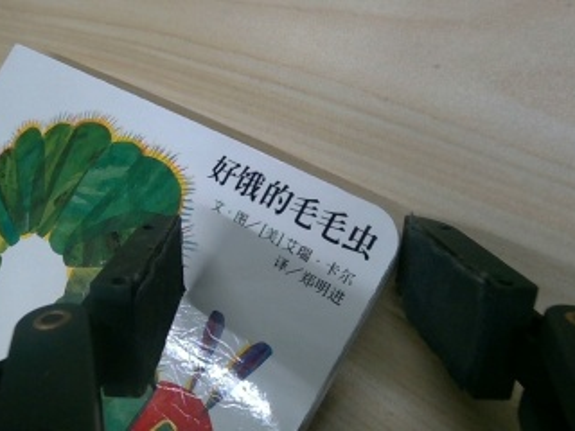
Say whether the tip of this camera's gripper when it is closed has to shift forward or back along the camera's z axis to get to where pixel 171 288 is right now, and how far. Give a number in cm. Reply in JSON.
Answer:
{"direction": "back", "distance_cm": 2.4}

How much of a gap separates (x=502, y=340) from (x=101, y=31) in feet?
0.611

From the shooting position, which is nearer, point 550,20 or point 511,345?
point 511,345

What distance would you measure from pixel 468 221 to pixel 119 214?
107 millimetres

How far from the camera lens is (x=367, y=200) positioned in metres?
0.117

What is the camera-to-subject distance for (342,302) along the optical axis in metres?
0.109

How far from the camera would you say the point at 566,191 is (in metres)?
0.102

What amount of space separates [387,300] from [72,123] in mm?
136

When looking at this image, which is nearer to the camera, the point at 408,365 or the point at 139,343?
the point at 139,343

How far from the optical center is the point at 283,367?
0.358 ft

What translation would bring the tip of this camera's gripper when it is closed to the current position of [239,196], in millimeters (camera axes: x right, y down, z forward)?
(-15, -15, 11)

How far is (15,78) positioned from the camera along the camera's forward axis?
0.549 feet

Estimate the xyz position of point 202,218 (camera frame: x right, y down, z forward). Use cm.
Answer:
(-2.8, 0.1, 12.5)

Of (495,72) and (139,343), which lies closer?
(139,343)

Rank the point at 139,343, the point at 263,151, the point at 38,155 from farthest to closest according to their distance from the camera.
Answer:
the point at 38,155, the point at 263,151, the point at 139,343

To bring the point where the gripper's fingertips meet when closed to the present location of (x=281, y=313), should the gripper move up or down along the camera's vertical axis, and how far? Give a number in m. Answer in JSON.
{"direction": "down", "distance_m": 0.020}

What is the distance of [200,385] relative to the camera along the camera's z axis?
112 millimetres

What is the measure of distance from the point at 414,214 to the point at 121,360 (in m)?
0.083

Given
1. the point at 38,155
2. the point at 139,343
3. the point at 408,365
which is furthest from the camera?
the point at 38,155

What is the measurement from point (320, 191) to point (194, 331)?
5.3 centimetres

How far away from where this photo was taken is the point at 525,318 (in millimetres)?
68

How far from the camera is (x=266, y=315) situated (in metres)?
0.114

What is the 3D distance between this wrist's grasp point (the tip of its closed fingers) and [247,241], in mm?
14

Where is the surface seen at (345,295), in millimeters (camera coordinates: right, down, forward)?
(16, 22, 108)

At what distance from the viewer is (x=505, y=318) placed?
6.8 cm

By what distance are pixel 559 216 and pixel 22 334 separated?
119mm

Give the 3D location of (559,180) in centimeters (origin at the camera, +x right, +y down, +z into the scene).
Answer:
(6.8, -0.9, 10.3)
